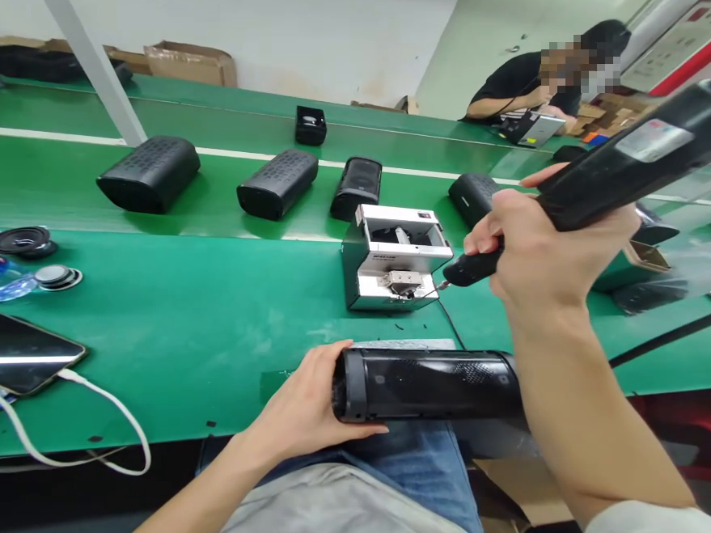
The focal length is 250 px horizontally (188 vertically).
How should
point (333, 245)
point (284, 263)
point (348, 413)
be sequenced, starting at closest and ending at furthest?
1. point (348, 413)
2. point (284, 263)
3. point (333, 245)

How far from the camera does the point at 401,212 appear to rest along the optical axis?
41.2 cm

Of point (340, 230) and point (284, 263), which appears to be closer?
point (284, 263)

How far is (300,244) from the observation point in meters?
0.505

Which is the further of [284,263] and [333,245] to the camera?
[333,245]

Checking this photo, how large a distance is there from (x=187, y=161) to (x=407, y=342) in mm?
656

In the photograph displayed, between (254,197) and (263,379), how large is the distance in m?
0.416

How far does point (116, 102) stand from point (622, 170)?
889mm

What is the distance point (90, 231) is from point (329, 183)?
0.552m

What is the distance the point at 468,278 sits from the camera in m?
0.251

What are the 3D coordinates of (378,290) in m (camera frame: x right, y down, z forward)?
(0.032, 0.048, 0.381)

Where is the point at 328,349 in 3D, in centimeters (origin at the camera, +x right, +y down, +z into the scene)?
(-3.4, 13.3, 30.5)

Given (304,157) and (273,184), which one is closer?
(273,184)

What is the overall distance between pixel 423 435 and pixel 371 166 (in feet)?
2.364

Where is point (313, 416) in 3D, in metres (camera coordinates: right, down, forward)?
(-0.045, 0.208, 0.259)

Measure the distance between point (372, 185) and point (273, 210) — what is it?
234 mm

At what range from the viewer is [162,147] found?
482mm

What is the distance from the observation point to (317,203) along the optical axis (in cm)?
67.8

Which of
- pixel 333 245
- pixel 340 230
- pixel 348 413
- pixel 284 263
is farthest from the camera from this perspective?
pixel 340 230

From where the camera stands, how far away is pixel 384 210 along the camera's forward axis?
40.6 cm

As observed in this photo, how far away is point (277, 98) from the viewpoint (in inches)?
49.79

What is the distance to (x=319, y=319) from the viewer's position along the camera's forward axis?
0.404 m

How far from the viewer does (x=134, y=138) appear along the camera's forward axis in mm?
596
